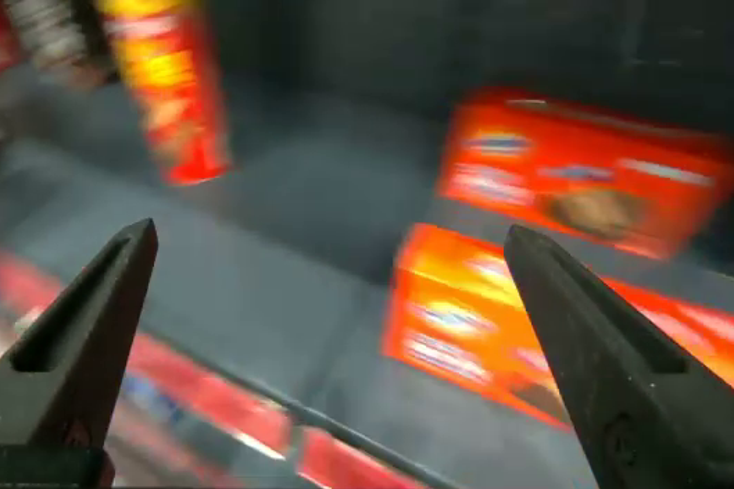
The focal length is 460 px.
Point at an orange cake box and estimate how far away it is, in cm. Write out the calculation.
Pixel: (613, 178)
Opposite edges: (577, 233), (605, 112)
Size in pixels = √((605 − 577)² + (233 − 112)²) = 124 px
True size ≈ 10.3 cm
Depth = focal length × true size ÷ size in pixels = 460 × 10.3 ÷ 124 = 38.2 cm
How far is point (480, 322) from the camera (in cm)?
26.3
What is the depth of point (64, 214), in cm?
45.3
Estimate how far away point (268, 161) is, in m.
0.477
